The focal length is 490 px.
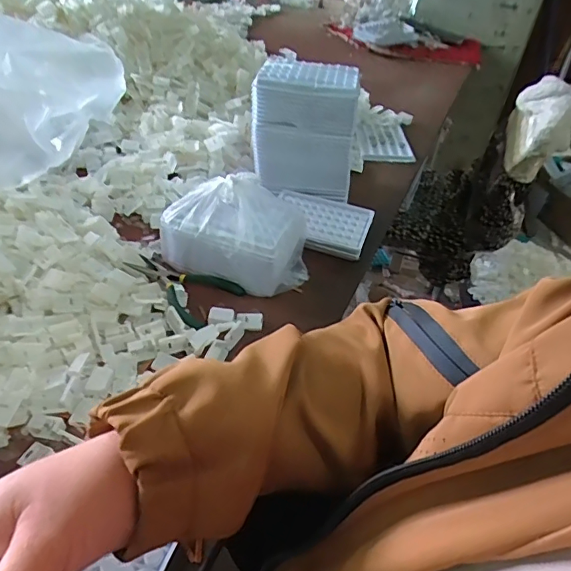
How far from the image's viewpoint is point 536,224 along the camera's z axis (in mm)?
2100

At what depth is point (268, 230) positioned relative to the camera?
51.5cm

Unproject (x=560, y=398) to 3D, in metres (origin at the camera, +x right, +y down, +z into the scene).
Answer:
(0.098, 0.040, 0.173)

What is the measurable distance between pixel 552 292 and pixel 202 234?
1.119 feet

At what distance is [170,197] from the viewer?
641 millimetres

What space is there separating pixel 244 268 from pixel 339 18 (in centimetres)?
116.8

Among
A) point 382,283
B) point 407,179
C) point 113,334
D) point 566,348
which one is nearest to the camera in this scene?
point 566,348

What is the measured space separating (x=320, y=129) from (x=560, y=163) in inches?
84.44

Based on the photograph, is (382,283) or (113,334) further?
(382,283)

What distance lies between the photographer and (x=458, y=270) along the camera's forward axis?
1189 mm

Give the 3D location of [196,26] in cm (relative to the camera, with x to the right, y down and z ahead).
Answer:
(-16.5, -48.2, 90.2)

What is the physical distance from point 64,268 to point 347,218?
346 mm

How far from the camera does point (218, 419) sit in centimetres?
25.3

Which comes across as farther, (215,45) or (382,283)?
(382,283)

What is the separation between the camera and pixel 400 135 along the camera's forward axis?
0.88 meters

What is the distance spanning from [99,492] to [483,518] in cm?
16.7

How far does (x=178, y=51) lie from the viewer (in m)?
0.85

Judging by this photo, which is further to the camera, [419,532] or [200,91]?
[200,91]

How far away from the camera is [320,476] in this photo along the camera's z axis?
0.30 meters

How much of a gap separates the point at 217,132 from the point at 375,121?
330 mm

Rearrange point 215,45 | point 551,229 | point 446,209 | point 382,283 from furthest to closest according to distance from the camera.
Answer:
point 551,229 > point 382,283 > point 446,209 > point 215,45

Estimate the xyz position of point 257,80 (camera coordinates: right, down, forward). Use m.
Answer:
(-0.035, -0.253, 0.597)

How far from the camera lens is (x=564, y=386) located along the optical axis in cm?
17.1
